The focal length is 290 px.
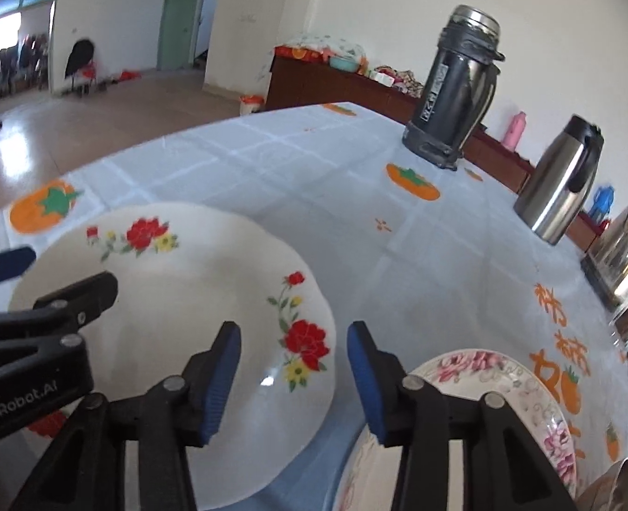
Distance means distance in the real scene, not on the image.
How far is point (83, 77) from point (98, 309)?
5.232m

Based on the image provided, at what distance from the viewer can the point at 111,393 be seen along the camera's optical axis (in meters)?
0.099

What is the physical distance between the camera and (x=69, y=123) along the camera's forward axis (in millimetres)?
1954

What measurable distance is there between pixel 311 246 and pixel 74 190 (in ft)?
0.756

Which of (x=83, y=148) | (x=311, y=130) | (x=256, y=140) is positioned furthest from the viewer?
(x=83, y=148)

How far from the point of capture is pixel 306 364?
123 mm

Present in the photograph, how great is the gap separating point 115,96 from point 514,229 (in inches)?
170.08

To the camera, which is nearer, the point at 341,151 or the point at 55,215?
the point at 55,215

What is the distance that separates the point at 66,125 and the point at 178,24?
11.780ft

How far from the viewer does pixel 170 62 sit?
4.136m

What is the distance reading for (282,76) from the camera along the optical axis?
7.277 feet

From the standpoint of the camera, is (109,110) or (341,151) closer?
(341,151)

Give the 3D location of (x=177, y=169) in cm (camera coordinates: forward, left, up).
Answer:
(25.5, 13.6, 8.7)

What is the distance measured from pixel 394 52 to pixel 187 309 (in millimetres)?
2727

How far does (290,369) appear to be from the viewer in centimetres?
12.4

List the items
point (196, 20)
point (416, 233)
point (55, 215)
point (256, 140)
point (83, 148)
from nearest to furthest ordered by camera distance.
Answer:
point (55, 215)
point (416, 233)
point (256, 140)
point (83, 148)
point (196, 20)

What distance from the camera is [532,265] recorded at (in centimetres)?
31.9

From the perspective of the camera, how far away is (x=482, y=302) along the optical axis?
0.745 ft

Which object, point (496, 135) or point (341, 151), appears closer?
point (341, 151)

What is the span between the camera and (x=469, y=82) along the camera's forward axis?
0.377 meters

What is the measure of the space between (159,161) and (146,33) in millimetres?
5623

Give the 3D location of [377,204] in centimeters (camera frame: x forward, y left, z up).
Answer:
(29.7, -6.8, 5.4)

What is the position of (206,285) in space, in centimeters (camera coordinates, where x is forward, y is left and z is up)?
(16.1, 6.3, -1.8)
